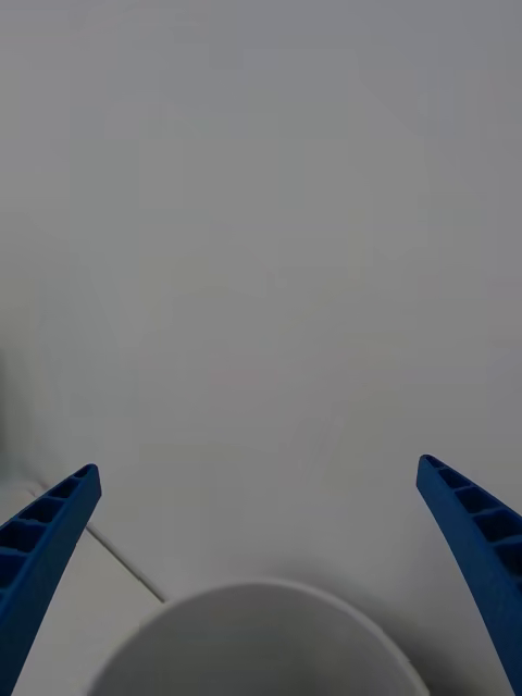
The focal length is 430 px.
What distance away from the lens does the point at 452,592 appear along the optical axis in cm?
25.4

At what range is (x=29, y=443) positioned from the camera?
2.285ft

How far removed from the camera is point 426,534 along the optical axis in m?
0.254

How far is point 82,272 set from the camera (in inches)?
16.59

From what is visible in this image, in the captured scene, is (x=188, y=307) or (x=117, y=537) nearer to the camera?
(x=188, y=307)

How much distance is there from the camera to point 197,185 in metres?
0.288

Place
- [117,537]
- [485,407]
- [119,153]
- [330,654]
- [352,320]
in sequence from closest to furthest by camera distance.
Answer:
[485,407] → [352,320] → [330,654] → [119,153] → [117,537]

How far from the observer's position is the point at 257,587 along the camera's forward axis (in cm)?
31.0

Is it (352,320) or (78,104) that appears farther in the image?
(78,104)

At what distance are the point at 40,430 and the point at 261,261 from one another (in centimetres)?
53.1

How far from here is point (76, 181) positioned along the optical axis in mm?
377

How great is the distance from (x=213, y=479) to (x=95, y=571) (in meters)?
0.332

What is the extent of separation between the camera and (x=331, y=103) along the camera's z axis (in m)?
0.214

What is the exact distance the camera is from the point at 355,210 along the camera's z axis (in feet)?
0.732

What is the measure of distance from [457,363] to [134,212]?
10.32 inches

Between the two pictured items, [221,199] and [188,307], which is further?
[188,307]

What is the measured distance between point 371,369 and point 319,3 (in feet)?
0.613

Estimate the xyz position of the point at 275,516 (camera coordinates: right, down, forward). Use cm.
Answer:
(1.5, 13.2, 34.3)

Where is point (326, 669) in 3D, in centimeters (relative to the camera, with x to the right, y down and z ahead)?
(5.1, 23.1, 30.6)

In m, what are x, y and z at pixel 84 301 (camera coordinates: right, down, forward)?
(-0.176, -0.051, 0.437)

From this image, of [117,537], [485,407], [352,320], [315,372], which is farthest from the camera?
[117,537]

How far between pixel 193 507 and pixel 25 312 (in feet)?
1.093

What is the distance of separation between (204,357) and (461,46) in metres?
0.245
